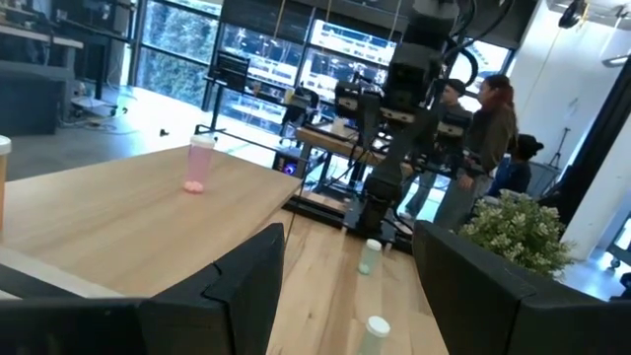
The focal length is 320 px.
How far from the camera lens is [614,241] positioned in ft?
12.674

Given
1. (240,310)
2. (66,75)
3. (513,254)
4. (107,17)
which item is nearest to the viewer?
(240,310)

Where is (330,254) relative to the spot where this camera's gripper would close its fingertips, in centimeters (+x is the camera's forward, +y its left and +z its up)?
(52.2, -1.3, -12.8)

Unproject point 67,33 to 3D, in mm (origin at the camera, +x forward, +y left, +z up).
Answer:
(3136, 2496, 1466)

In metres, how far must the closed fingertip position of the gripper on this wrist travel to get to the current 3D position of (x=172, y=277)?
0.162

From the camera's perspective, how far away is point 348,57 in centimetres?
410.4

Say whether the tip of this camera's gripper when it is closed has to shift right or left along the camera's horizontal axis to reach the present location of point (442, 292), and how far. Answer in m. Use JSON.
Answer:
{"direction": "right", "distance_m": 0.023}

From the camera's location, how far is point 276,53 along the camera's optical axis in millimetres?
4126

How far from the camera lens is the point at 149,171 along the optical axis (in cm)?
37.3

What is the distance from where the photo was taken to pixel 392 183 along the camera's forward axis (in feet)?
2.290

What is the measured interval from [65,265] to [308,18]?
436.0cm

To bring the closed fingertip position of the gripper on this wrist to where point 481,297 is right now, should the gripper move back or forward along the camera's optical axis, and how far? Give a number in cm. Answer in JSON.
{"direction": "back", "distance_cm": 4.1}

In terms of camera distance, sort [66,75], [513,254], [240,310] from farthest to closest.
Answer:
[66,75]
[513,254]
[240,310]

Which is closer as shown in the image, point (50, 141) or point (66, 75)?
point (50, 141)

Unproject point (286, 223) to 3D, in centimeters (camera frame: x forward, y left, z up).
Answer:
(70.0, 7.1, -9.3)

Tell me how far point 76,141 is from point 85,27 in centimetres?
138.0

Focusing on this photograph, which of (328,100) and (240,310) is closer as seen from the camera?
(240,310)

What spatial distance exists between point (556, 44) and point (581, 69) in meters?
0.443

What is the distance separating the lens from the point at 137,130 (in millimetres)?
3639

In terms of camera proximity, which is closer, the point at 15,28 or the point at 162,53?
the point at 15,28

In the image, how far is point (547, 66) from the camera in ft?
13.314

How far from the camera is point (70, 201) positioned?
0.268 m

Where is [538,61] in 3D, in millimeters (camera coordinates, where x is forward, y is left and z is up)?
(4060, -2828, 1530)

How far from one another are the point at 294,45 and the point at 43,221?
4.255 metres

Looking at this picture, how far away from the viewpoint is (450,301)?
0.082 m

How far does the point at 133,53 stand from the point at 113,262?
4.996m

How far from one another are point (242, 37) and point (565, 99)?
13.985 feet
